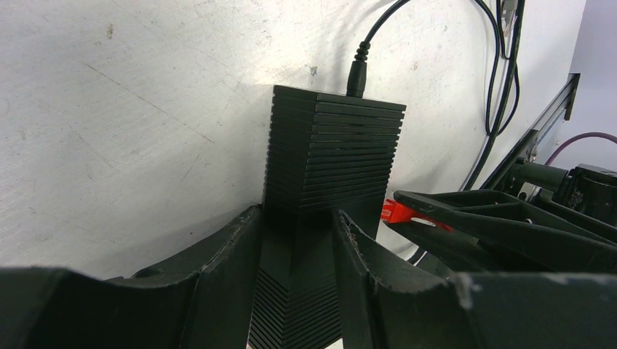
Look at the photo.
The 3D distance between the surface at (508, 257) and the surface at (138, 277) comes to 19.9 centimetres.
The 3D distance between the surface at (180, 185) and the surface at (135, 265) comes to 3.5 centimetres.
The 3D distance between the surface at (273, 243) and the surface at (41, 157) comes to 9.1 centimetres.
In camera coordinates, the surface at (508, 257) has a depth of 18.7 centimetres.
